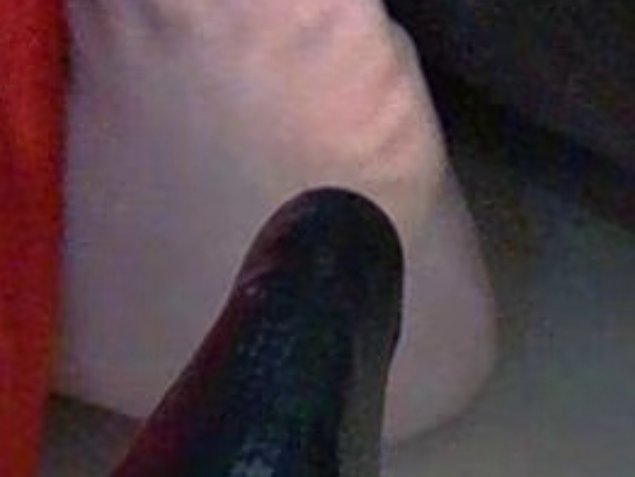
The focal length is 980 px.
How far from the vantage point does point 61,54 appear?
0.807 feet

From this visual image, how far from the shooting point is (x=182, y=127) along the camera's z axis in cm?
25.5

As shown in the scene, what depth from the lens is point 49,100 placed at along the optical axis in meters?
0.246

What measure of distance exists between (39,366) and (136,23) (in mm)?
119

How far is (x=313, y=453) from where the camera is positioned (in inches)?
2.46

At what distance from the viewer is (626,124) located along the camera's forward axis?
0.274 m

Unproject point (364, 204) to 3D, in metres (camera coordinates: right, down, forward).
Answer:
(0.005, -0.003, 0.095)

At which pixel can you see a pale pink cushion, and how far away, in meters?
[233,134], 0.253 meters

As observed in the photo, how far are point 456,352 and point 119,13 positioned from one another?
17.5cm

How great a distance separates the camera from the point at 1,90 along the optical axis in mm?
232

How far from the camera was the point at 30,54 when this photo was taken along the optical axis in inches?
9.16

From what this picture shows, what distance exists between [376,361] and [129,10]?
0.603 ft

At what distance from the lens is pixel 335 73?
0.249 metres

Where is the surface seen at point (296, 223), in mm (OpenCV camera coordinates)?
(-2, -1, 88)
